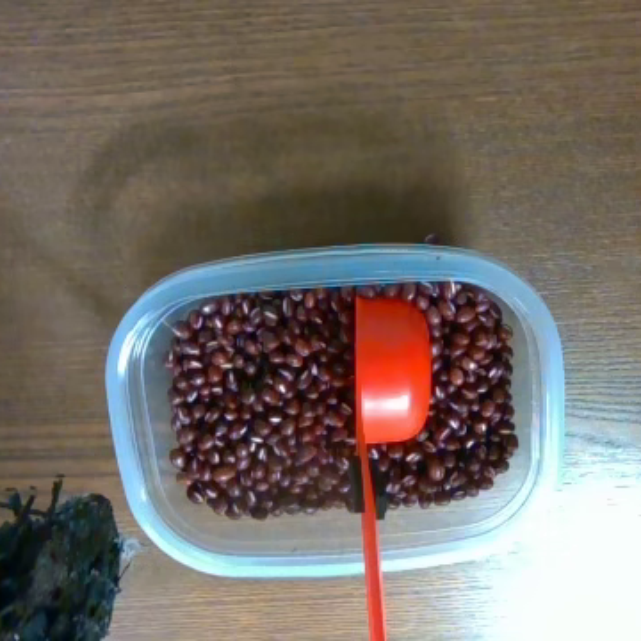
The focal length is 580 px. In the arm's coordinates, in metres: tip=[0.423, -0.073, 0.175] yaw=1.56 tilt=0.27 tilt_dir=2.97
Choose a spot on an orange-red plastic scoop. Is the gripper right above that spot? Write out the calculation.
Orange-red plastic scoop: at (394, 340)
Going straight down, the gripper lands at: (390, 368)
Offset right in the image ~ 0.002 m
Offset up in the image ~ 0.009 m
Image right, in the arm's axes = (cos(yaw), sin(yaw)) = (cos(1.56), sin(1.56)) = (0.011, 1.000)
Image up, in the arm's axes = (-sin(yaw), cos(yaw)) = (-1.000, 0.011)
Move = offset right * image right + offset up * image up = 0.002 * (0.011, 1.000) + 0.009 * (-1.000, 0.011) = (-0.009, 0.002) m
Goal = tip + move = (0.423, -0.073) + (-0.009, 0.002) = (0.414, -0.071) m
Length of the move = sqrt((-0.009)**2 + 0.002**2) = 0.009 m
Lined up (within 0.02 m)? 0.009 < 0.02, so yes
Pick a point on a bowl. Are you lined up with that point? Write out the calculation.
Bowl: at (294, 545)
Going straight down, the gripper lands at: (390, 368)
Offset right in the image ~ -0.037 m
Offset up in the image ~ -0.073 m
Image right, in the arm's axes = (cos(yaw), sin(yaw)) = (cos(1.56), sin(1.56)) = (0.011, 1.000)
Image up, in the arm's axes = (-sin(yaw), cos(yaw)) = (-1.000, 0.011)
Move = offset right * image right + offset up * image up = -0.037 * (0.011, 1.000) + (-0.073) * (-1.000, 0.011) = (0.073, -0.038) m
Goal = tip + move = (0.423, -0.073) + (0.073, -0.038) = (0.496, -0.111) m
Length of the move = sqrt(0.073**2 + (-0.038)**2) = 0.082 m
Lined up (within 0.02 m)? 0.082 >= 0.02, so no
